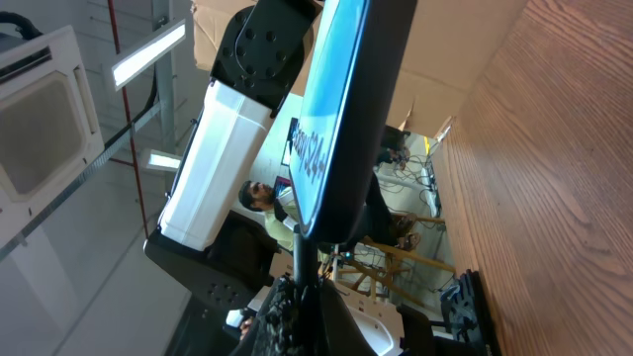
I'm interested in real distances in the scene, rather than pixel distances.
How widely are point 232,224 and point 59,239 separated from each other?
11.591ft

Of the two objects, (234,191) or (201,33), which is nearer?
(234,191)

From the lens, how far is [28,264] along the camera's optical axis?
2732 mm

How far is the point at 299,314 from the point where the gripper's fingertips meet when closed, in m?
0.025

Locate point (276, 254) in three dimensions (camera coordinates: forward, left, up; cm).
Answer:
(39.7, 4.6, -9.7)

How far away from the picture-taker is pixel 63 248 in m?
3.078

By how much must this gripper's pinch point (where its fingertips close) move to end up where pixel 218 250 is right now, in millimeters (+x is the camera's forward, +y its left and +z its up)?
(250, 102, -45)

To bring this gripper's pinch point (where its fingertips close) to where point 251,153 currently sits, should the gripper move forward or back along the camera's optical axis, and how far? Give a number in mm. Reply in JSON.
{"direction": "forward", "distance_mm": 173}

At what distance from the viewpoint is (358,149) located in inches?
1.92

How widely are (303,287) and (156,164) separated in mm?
3538

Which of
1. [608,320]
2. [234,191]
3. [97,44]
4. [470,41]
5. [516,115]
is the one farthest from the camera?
[97,44]

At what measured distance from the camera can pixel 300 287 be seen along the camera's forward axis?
0.083 metres

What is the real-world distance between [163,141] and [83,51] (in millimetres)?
1433

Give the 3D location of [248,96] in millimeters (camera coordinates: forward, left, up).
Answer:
(238, 48, 59)

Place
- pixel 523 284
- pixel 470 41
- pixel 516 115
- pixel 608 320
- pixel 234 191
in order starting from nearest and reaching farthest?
pixel 234 191
pixel 608 320
pixel 523 284
pixel 516 115
pixel 470 41

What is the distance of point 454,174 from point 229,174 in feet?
1.907

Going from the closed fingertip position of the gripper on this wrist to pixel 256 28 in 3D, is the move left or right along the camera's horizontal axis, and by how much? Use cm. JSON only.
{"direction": "left", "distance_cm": 3.7}

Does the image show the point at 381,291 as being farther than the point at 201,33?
Yes

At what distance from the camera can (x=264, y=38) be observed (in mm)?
212

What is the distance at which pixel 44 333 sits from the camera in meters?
3.055

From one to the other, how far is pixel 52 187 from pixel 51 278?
126.3 centimetres

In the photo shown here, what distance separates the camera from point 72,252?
3.202 metres

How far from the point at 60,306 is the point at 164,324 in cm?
111.0

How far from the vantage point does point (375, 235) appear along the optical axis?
2219 millimetres

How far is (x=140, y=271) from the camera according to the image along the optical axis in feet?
13.172

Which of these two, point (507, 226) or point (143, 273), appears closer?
point (507, 226)

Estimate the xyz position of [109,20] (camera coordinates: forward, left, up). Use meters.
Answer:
(2.984, 1.917, 1.467)
